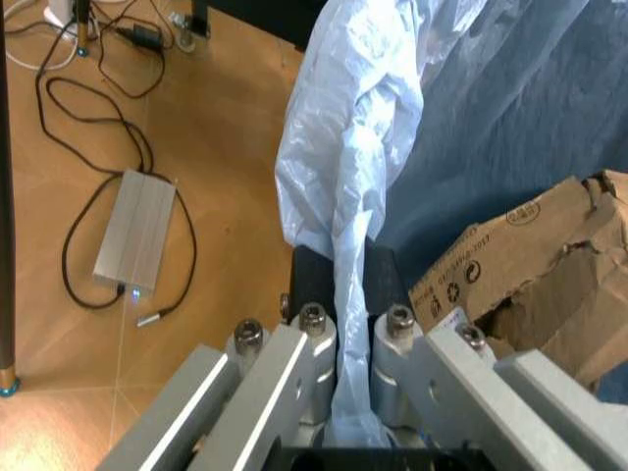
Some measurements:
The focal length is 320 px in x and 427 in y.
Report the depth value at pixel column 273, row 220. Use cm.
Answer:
107.6 cm, roughly.
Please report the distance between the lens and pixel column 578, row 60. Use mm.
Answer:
I'd estimate 148 mm.
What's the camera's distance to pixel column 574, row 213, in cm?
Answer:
14.5 cm or so.
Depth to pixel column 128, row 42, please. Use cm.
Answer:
Depth: 107.4 cm.
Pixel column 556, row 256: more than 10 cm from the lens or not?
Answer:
yes
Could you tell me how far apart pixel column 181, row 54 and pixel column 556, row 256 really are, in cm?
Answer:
Close to 130.1 cm.
